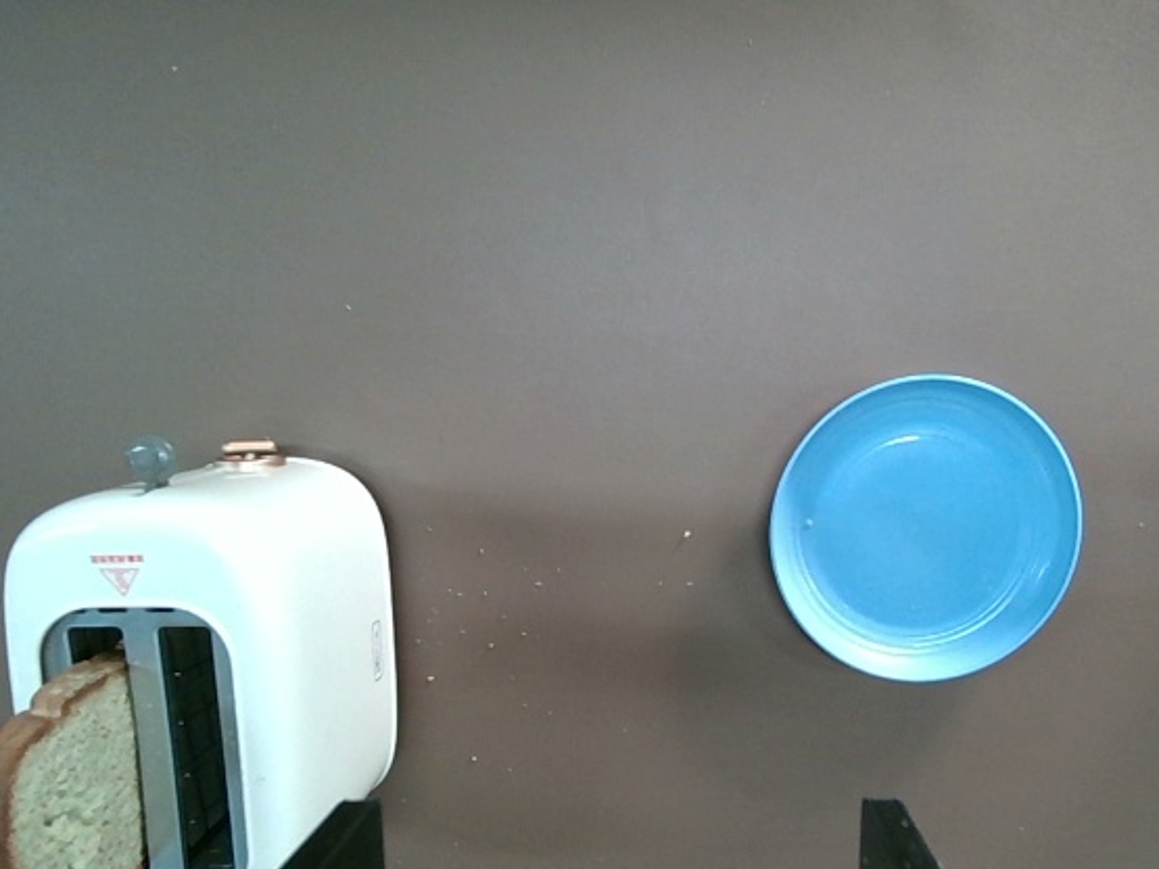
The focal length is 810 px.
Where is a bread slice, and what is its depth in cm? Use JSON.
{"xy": [72, 805], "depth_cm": 34.8}
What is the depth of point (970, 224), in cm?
50.7
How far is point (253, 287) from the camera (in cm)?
50.5
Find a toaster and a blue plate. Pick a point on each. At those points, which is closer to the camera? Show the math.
Toaster: pixel (234, 575), depth ≈ 36.9 cm
Blue plate: pixel (926, 517), depth ≈ 53.0 cm
Compare the depths: 36.9 < 53.0
Closer to the camera: toaster
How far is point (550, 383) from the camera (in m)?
0.518
